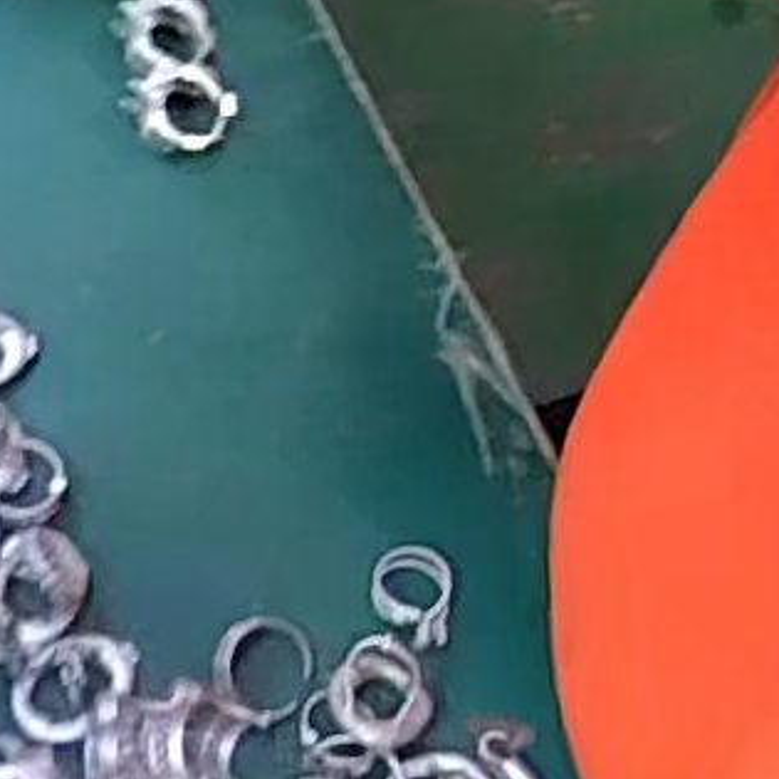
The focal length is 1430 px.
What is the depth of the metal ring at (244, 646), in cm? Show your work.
Edge pixels: (263, 616), (263, 728)
Physical size ≈ 3.2 cm
Size in pixels = 728 - 616 = 112 px
Distance = focal length × physical size / size in pixels = 1430 × 3.2 / 112 = 40.9 cm
